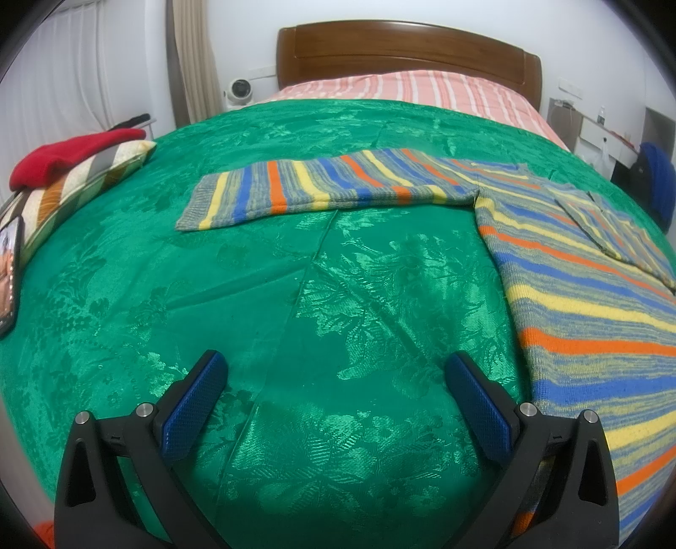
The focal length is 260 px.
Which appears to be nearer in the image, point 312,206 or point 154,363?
point 154,363

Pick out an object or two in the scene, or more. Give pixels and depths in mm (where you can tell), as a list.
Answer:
- phone [10, 275]
- green bedspread [262, 295]: 122 mm
- pink striped sheet [405, 86]: 1078 mm
- dark wooden headboard [405, 44]
- red garment [71, 153]
- striped sweater [592, 304]

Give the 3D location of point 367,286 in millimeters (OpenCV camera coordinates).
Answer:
(15, 3, 126)

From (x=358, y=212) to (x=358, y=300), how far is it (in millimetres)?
79

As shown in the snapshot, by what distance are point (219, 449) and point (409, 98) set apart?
4.543 ft

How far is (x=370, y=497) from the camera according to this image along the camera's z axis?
0.197ft

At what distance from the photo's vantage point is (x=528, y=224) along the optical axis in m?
0.163

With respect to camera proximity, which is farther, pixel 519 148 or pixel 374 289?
pixel 519 148

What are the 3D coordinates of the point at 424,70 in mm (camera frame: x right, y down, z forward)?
(499, -1186, 1062)

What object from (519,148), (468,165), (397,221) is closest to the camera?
(397,221)

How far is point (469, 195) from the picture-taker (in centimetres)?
17.9

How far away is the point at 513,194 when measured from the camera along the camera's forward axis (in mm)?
204

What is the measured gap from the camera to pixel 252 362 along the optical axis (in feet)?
0.316

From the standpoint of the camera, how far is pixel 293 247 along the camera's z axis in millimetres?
149

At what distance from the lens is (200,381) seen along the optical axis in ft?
0.242

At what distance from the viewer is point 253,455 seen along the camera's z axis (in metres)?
0.070

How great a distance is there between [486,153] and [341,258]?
1.174ft

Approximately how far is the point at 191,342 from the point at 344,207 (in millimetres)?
131
